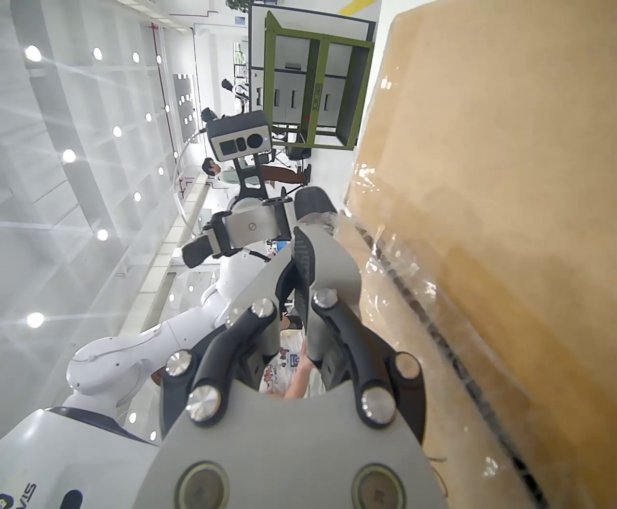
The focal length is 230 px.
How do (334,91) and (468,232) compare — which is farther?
(334,91)

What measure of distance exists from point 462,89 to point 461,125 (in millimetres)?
12

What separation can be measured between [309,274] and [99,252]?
542.4 centimetres

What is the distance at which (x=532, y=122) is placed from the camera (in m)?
0.054

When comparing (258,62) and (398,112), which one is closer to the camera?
(398,112)

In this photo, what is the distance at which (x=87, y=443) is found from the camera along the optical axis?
12.12 inches

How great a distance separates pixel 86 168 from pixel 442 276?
17.825ft

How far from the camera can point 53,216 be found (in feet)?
10.982

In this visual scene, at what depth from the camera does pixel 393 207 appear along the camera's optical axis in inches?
4.81

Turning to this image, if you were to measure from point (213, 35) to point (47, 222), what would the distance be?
16.336 feet

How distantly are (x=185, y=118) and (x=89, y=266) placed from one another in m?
4.067

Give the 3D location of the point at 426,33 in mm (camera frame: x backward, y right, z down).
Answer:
(-91, 56, -93)

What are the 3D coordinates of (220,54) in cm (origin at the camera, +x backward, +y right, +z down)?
(-498.4, -176.3, -436.3)

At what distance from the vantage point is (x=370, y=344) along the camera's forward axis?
0.070 meters

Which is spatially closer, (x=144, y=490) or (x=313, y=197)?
(x=144, y=490)

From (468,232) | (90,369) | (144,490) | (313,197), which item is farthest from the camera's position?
(90,369)

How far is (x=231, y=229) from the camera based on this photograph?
0.250 m

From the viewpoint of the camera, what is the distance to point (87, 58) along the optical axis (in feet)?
11.766

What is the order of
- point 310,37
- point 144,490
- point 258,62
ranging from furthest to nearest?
1. point 258,62
2. point 310,37
3. point 144,490

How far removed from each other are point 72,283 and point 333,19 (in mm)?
4981

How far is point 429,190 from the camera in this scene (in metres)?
0.095

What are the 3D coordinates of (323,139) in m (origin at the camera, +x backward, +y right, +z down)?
(-1.770, 0.192, -0.834)

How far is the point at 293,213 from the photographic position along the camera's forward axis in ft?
0.768
